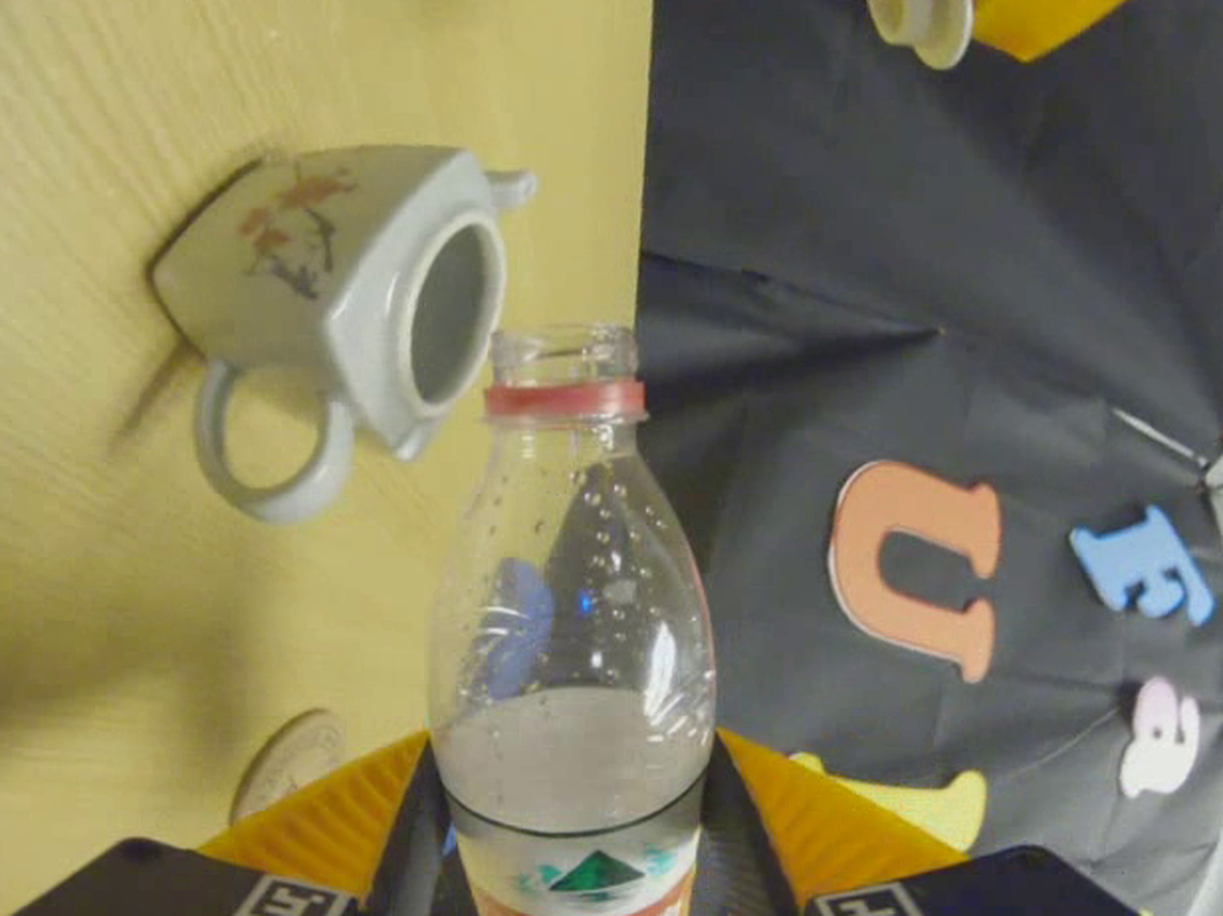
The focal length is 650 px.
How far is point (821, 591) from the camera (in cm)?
75.1
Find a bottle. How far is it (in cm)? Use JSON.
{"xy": [569, 611], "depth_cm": 11.0}
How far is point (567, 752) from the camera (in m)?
0.110
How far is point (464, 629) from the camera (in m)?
0.114
